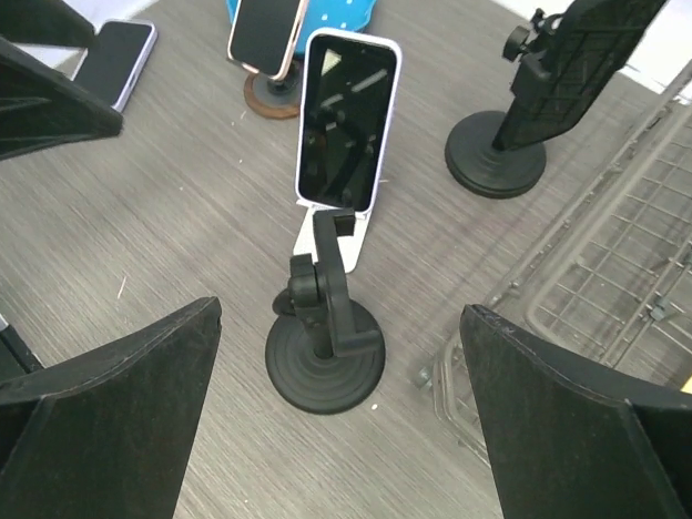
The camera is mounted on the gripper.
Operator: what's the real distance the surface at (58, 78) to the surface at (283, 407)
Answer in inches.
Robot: 12.0
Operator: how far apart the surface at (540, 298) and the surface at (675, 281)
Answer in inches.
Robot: 4.9
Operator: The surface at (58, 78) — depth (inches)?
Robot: 7.9
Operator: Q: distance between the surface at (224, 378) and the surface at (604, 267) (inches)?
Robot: 15.4
